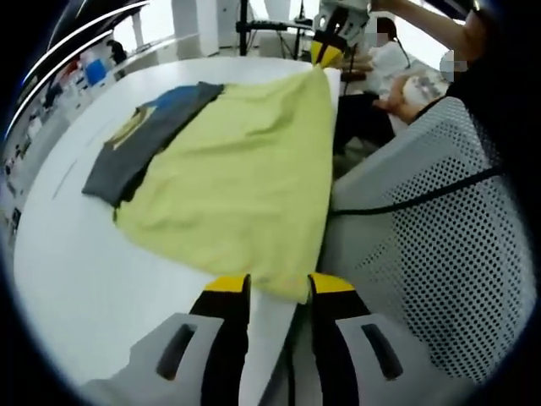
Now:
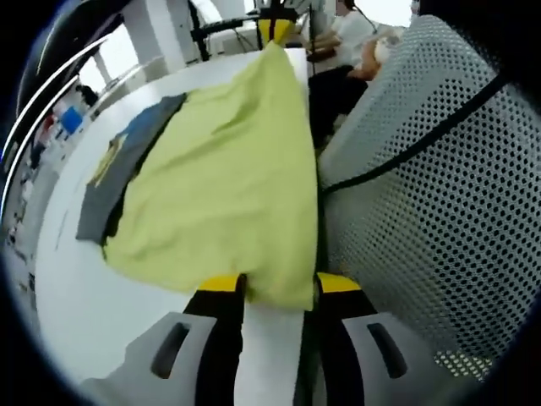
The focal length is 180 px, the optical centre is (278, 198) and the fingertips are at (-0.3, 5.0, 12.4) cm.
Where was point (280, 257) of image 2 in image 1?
[287, 258]
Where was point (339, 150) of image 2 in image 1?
[353, 183]
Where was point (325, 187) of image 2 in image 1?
[334, 209]
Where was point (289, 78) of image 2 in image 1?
[325, 102]
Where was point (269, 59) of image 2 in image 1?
[311, 80]
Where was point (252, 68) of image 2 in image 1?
[293, 82]
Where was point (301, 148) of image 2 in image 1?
[321, 171]
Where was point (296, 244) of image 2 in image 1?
[303, 250]
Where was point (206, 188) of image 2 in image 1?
[233, 183]
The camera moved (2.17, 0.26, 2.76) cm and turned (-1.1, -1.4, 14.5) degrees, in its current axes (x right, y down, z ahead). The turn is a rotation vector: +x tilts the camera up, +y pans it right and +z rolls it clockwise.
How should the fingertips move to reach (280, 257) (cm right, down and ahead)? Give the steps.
In image 1: (287, 258)
Lens distortion: small
Without the rotation = (287, 258) rotated by (1.1, 1.4, -14.5) degrees = (306, 250)
Parallax in x = 306 − 280 = 26 px
Pixels from centre = 306 − 278 = 28 px
Depth = (focal length × move right − pixels from centre × move ahead) / parallax = (180 × 2.17 − 28 × 2.76) / 26 = (390.6 − 77.28) / 26 = 313.32 / 26 = 12.1 cm
Right of the camera = (x − centre x) × depth / focal length = (280 − 278) × 12.1 / 180 = 0.1 cm
Down from the camera = (y − centre y) × depth / focal length = (257 − 198) × 12.1 / 180 = 4.0 cm
From the fingertips = (right, down, depth) − fingertips = (0.1, 4.0, 12.1) − (-0.3, 5.0, 12.4) = (0.4, -1.0, -0.3) cm
Between the fingers? yes
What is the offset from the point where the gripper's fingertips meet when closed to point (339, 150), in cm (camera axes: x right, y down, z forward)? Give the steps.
In image 1: (353, 183)
Lens distortion: small
Without the rotation = (353, 183) rotated by (1.1, 1.4, -14.5) degrees = (352, 160)
Parallax in x = 352 − 339 = 13 px
Pixels from centre = 352 − 278 = 74 px
Depth = (focal length × move right − pixels from centre × move ahead) / parallax = (180 × 2.17 − 74 × 2.76) / 13 = (390.6 − 204.24) / 13 = 186.36 / 13 = 14.3 cm
Right of the camera ≈ 5.2 cm
Down from the camera ≈ -4.2 cm
From the fingertips = (right, down, depth) − fingertips = (5.2, -4.2, 14.3) − (-0.3, 5.0, 12.4) = (5.5, -9.2, 1.9) cm
Between the fingers? no
